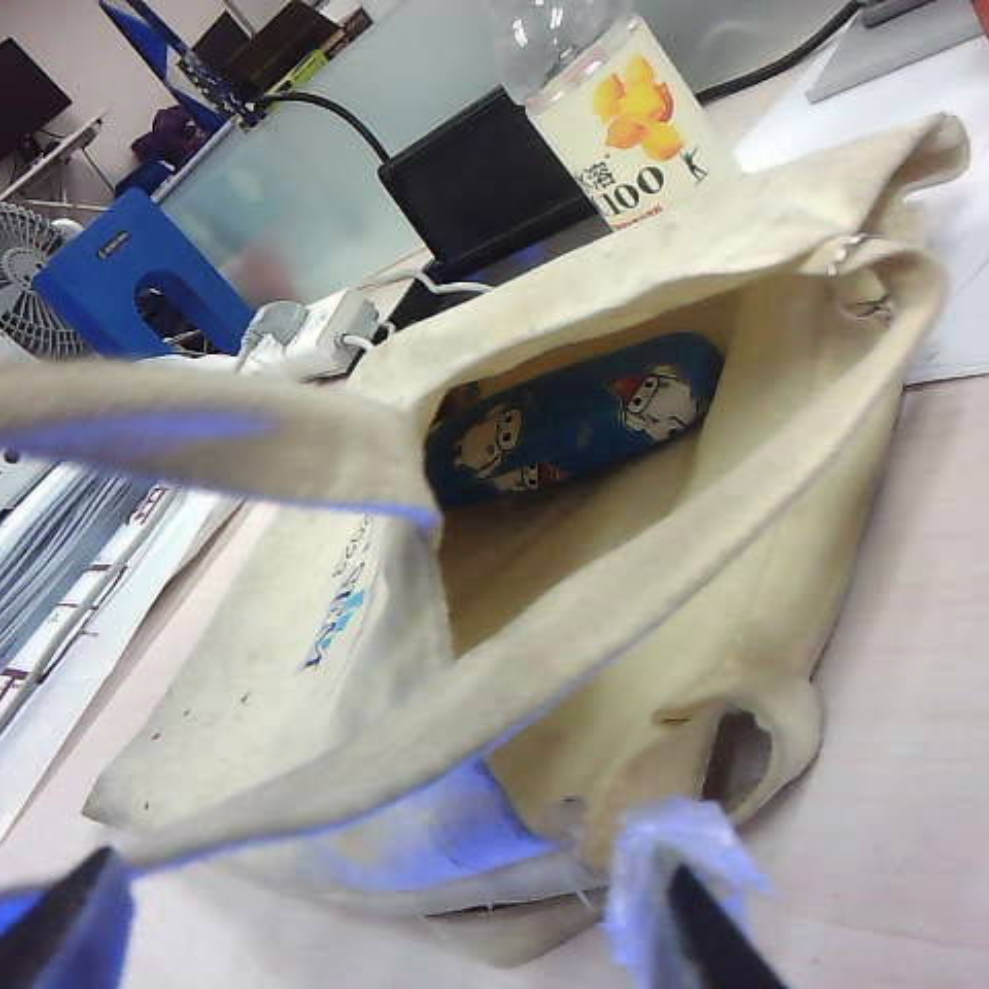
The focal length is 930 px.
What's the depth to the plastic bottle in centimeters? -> About 39.9 centimeters from the camera.
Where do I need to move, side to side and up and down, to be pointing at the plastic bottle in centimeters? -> About 5.3 centimeters right and 2.1 centimeters up.
